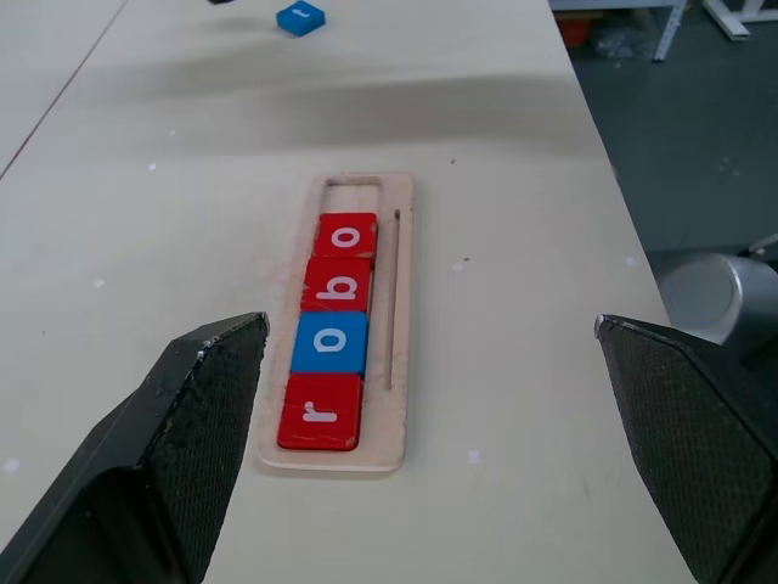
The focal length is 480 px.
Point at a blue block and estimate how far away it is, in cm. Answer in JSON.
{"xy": [331, 346], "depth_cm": 20.8}
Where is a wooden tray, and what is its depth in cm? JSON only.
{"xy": [384, 195], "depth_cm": 26.7}
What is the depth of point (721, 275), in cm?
38.4
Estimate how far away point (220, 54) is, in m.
0.362
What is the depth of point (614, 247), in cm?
24.2
